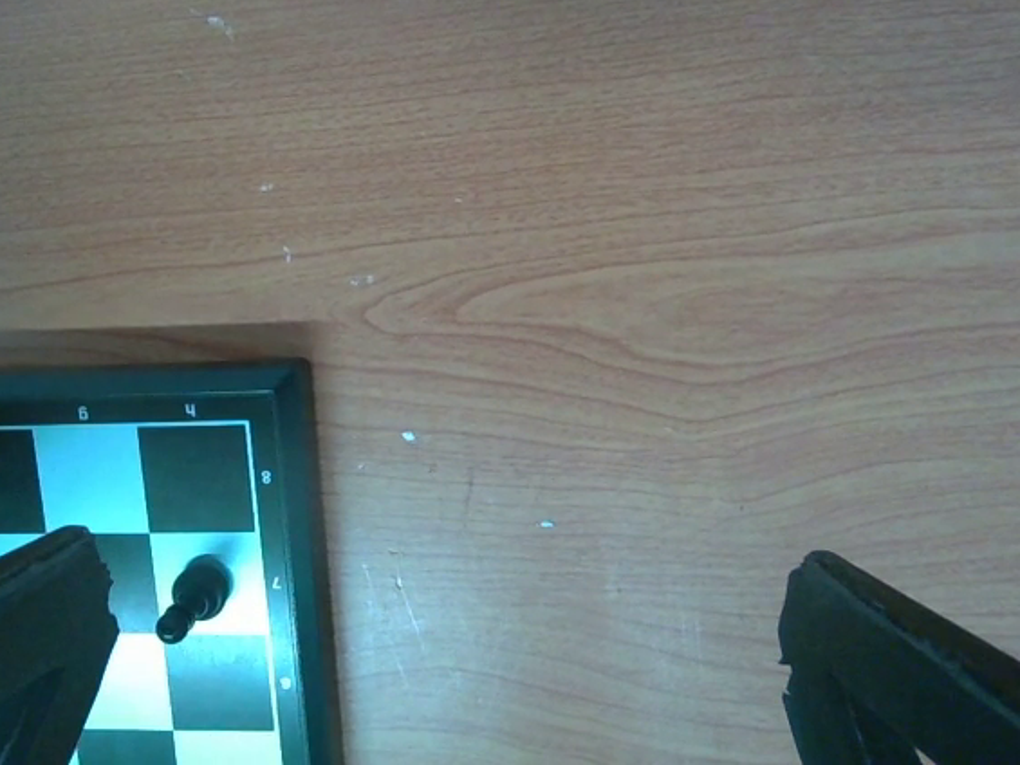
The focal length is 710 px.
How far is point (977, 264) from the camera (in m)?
0.188
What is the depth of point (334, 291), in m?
0.204
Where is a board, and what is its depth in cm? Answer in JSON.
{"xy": [179, 462], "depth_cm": 19.8}
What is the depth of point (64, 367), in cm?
21.4
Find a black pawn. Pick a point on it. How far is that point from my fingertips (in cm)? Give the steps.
Where the fingertips would meet: pixel (451, 581), depth ≈ 9.5 cm
Black pawn: pixel (203, 589), depth ≈ 19.7 cm
Ahead = object depth - fingertip depth = 19.7 - 9.5 = 10.2 cm
Right of the fingertips ≈ -6.8 cm
Down from the fingertips ≈ 3.9 cm
Distance = sqrt(ahead^2 + right^2 + down^2) = sqrt(10.2^2 + (-6.8)^2 + 3.9^2) = 12.9 cm
